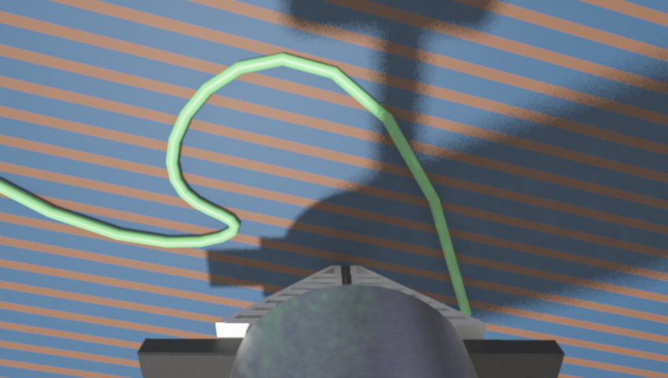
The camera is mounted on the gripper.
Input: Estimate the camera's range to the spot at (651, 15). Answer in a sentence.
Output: The spot at (651, 15) appears at a camera distance of 12.5 cm.
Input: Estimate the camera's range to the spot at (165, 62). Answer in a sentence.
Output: The spot at (165, 62) appears at a camera distance of 12.4 cm.
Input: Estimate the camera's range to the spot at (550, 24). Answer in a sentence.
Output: The spot at (550, 24) appears at a camera distance of 12.5 cm.
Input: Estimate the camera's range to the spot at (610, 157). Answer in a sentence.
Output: The spot at (610, 157) appears at a camera distance of 14.2 cm.
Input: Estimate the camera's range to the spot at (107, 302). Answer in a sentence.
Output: The spot at (107, 302) appears at a camera distance of 15.4 cm.
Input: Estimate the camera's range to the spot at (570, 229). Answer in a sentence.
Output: The spot at (570, 229) appears at a camera distance of 15.2 cm.
